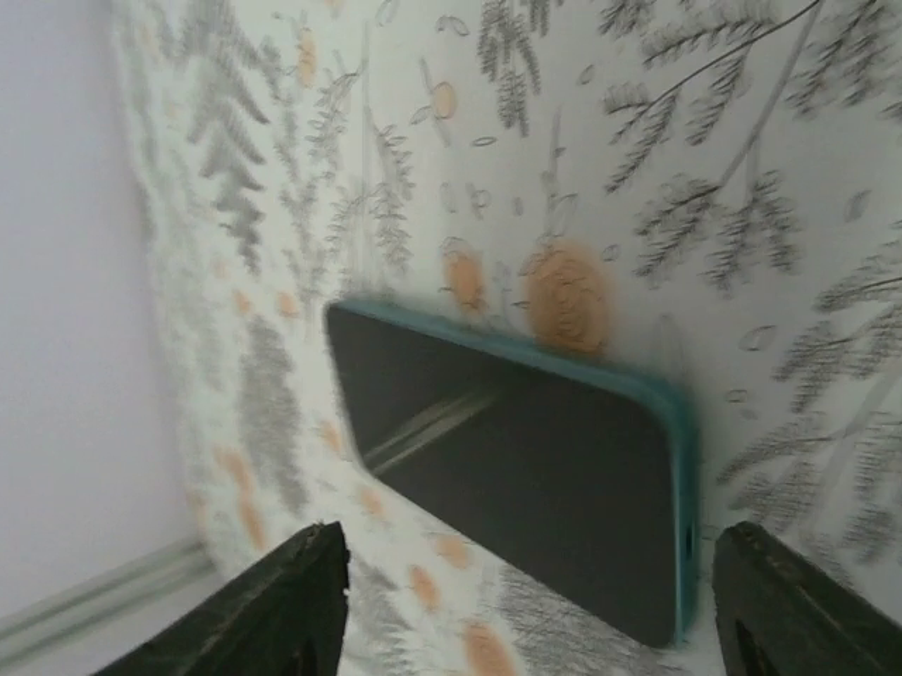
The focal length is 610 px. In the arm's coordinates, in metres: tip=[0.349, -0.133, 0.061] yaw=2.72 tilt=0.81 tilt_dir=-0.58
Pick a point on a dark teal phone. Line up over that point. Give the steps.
Dark teal phone: at (534, 442)
Spot straight below the gripper: (685, 457)
Error right in the image ≈ -0.040 m
Error up in the image ≈ -0.010 m (measured parallel to the ground, though from here the point appears above the landing spot)
Image right, in the arm's axes = (cos(yaw), sin(yaw)) = (cos(2.72), sin(2.72)) = (-0.912, 0.409)
Image up, in the arm's axes = (-sin(yaw), cos(yaw)) = (-0.409, -0.912)
Move = error right · image right + error up · image up = -0.040 · (-0.912, 0.409) + (-0.010) · (-0.409, -0.912) = (0.041, -0.007) m
Goal = tip + move = (0.349, -0.133) + (0.041, -0.007) = (0.390, -0.140) m
Distance to move = √(0.041² + (-0.007)²) = 0.042 m
Lined up before moving (within 0.02 m)? 0.042 ≥ 0.02, so no
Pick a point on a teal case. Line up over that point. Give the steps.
Teal case: at (650, 390)
Spot straight below the gripper: (685, 457)
Error right in the image ≈ -0.010 m
Error up in the image ≈ 0.012 m
Image right, in the arm's axes = (cos(yaw), sin(yaw)) = (cos(2.72), sin(2.72)) = (-0.912, 0.409)
Image up, in the arm's axes = (-sin(yaw), cos(yaw)) = (-0.409, -0.912)
Move = error right · image right + error up · image up = -0.010 · (-0.912, 0.409) + 0.012 · (-0.409, -0.912) = (0.004, -0.015) m
Goal = tip + move = (0.349, -0.133) + (0.004, -0.015) = (0.353, -0.148) m
Distance to move = √(0.004² + (-0.015)²) = 0.016 m
Lined up before moving (within 0.02 m)? 0.016 < 0.02, so yes
